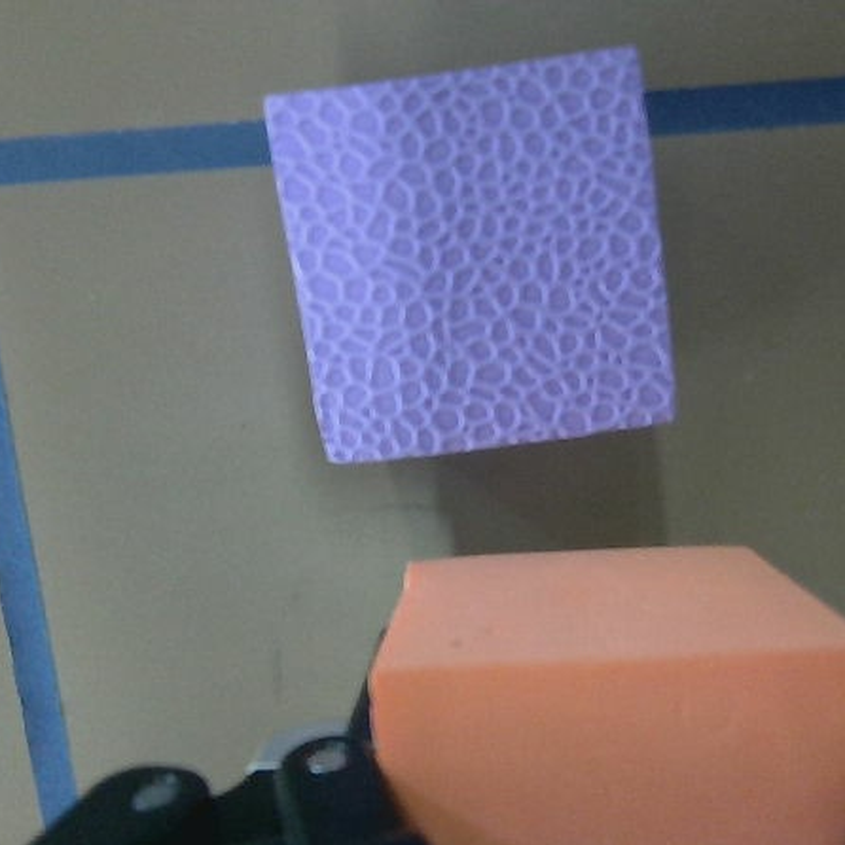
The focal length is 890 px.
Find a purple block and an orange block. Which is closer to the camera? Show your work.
Purple block: at (474, 256), depth ≈ 13.8 cm
Orange block: at (624, 730), depth ≈ 10.5 cm
Comparison: 10.5 < 13.8
Answer: orange block
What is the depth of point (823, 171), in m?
0.200
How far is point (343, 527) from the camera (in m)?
0.213
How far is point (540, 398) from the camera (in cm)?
14.3
